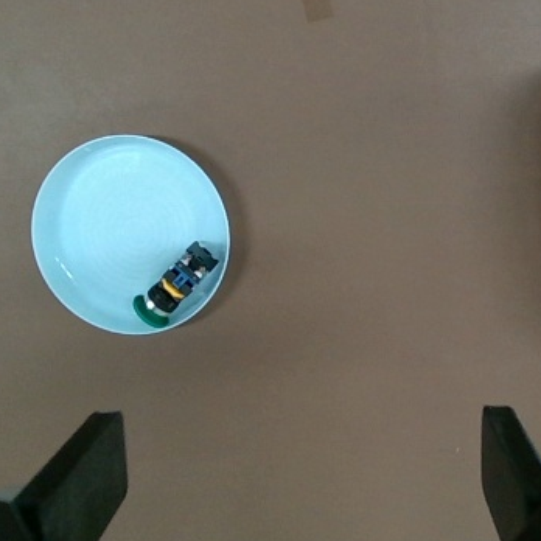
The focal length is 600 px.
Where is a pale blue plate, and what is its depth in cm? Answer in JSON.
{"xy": [120, 207], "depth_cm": 55.8}
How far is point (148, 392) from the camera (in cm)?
58.0
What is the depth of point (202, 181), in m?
0.543
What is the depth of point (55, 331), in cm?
57.9
